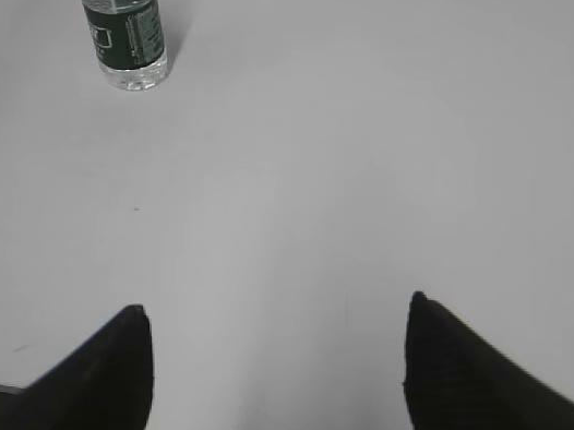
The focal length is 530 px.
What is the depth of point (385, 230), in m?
0.409
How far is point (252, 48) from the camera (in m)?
0.515
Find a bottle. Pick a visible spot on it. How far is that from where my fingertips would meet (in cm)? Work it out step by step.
Where the fingertips would meet: pixel (279, 332), depth: about 12.1 cm
Bottle: pixel (121, 6), depth: about 39.6 cm
Forward = object depth - fingertip depth = 39.6 - 12.1 = 27.5 cm
Right of the fingertips: about -11.9 cm
Down from the fingertips: about -18.3 cm
Straight-line distance = sqrt(forward^2 + right^2 + down^2) = sqrt(27.5^2 + (-11.9)^2 + (-18.3)^2) = 35.1 cm
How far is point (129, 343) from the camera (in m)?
0.102
